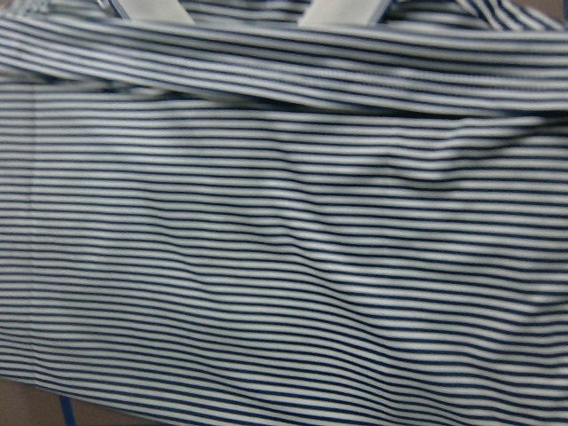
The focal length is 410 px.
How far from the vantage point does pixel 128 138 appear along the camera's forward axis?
0.298 meters

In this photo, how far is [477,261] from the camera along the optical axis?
0.252 m

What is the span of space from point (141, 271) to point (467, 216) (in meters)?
0.231

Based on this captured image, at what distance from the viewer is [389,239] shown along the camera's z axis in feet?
0.858

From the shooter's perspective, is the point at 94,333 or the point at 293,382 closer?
the point at 293,382

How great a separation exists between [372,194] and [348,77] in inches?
2.93

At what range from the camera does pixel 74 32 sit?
296 millimetres

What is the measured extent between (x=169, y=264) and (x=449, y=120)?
214 millimetres

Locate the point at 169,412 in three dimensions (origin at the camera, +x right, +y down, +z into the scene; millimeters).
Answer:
(-89, 156, 319)

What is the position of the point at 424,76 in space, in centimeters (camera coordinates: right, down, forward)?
(8.4, -8.1, 24.6)

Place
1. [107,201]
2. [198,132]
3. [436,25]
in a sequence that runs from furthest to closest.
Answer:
[107,201], [198,132], [436,25]

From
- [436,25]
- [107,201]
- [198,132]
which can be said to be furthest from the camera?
[107,201]

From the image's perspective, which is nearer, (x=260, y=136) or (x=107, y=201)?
(x=260, y=136)

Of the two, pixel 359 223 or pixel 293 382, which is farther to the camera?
pixel 293 382

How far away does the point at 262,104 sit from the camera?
0.885 feet

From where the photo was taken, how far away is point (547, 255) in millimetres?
245

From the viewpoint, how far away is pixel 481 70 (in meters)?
0.239

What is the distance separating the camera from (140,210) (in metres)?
0.303

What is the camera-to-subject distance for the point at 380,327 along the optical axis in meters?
0.269

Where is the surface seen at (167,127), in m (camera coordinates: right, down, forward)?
(-0.084, -0.060, 0.291)

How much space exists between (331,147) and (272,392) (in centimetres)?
18.1

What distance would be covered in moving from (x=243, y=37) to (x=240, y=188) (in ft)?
0.322

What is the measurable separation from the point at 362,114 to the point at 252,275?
0.432 feet
